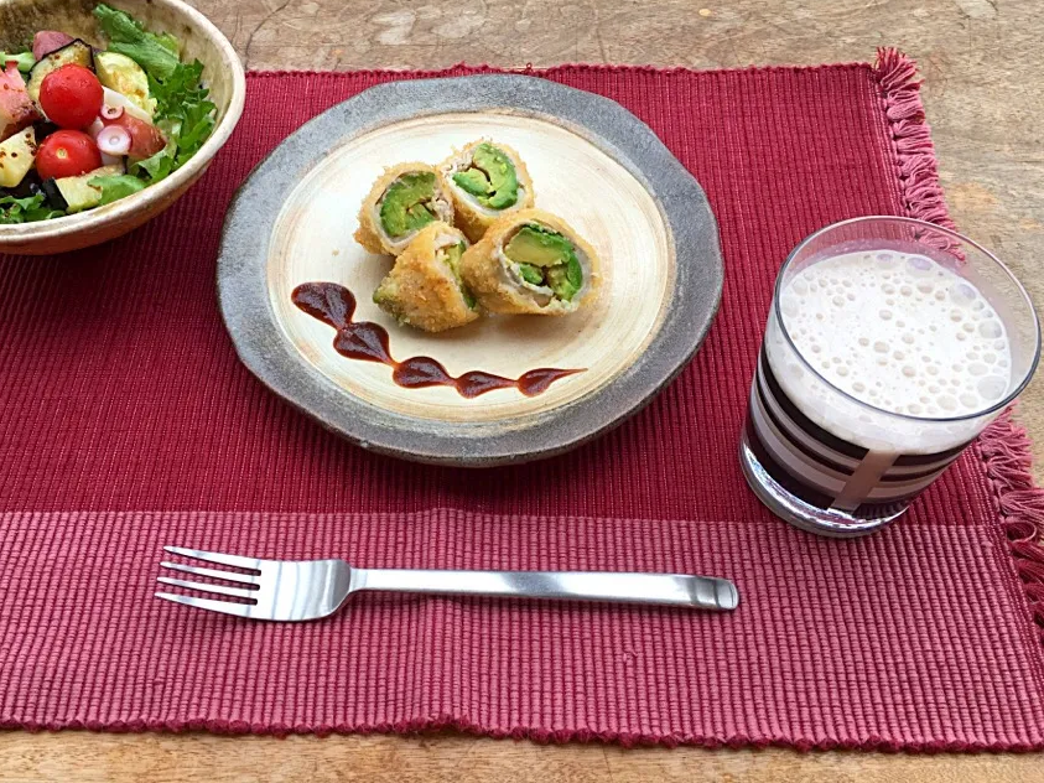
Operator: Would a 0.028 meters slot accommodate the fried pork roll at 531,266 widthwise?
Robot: no
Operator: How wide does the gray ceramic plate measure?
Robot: 0.199 meters
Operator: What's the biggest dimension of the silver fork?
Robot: 0.201 meters
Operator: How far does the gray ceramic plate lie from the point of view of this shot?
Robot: 0.632 meters
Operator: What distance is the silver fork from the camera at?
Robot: 0.533 meters
